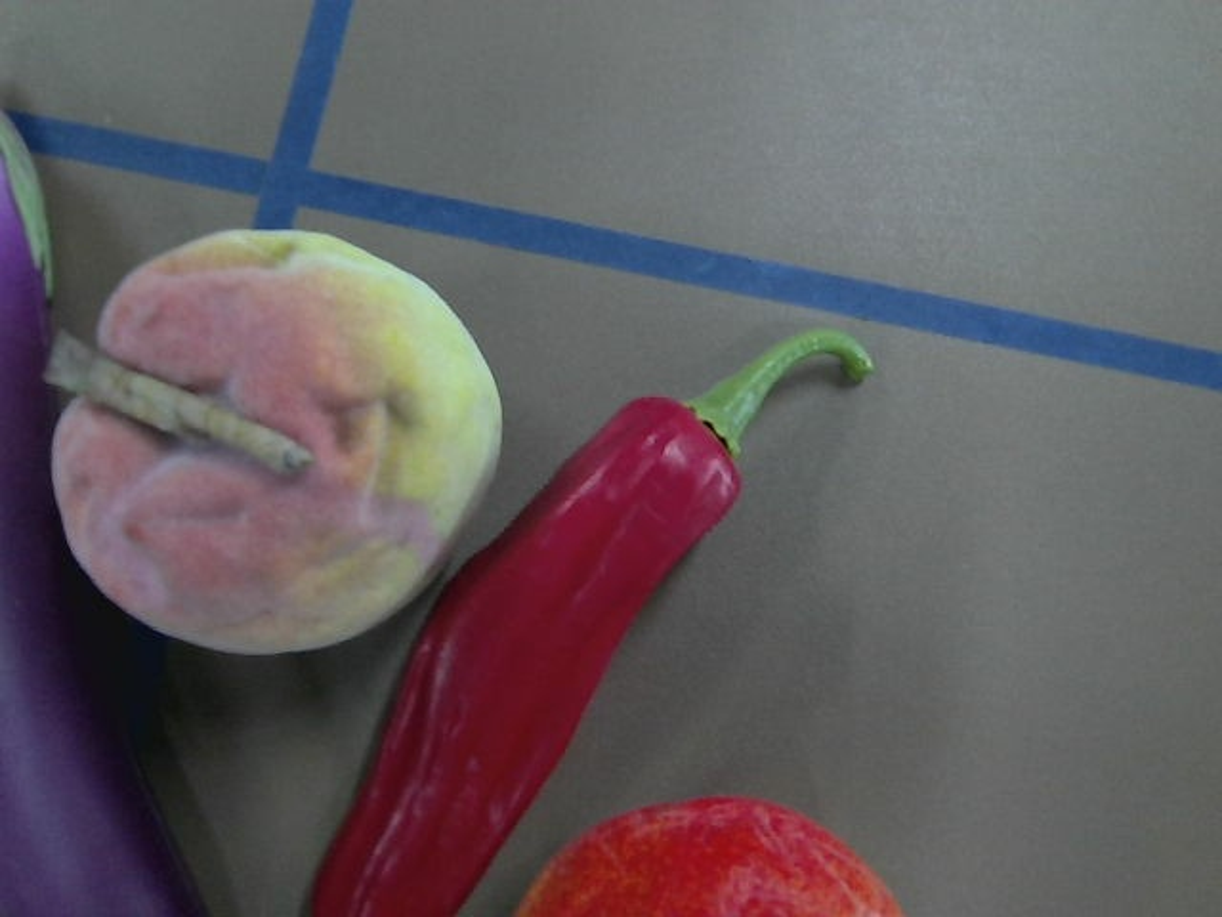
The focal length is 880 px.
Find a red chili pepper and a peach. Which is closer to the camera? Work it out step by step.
Red chili pepper: pixel (520, 639), depth ≈ 17.5 cm
Peach: pixel (291, 325), depth ≈ 15.1 cm
Depths: 15.1 < 17.5
Closer to the camera: peach
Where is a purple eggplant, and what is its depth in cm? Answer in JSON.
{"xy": [86, 849], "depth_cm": 17.4}
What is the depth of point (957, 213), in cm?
22.7
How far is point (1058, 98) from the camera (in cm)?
23.2
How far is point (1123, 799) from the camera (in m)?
0.21
